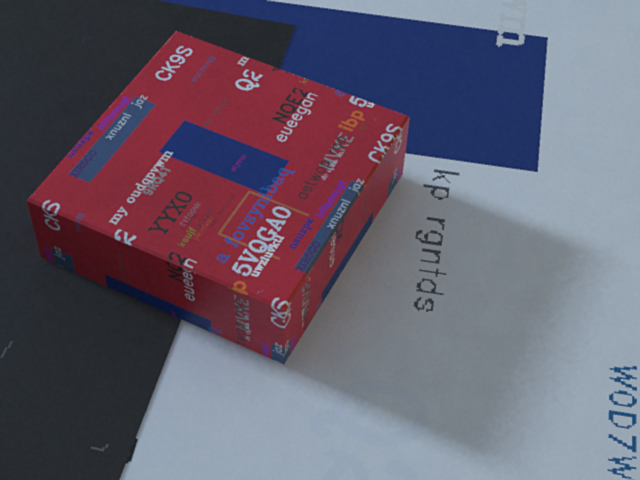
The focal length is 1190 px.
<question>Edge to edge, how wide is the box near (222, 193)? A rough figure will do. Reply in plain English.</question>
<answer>9cm wide.</answer>
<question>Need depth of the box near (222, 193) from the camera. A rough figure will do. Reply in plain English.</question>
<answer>About 34cm.</answer>
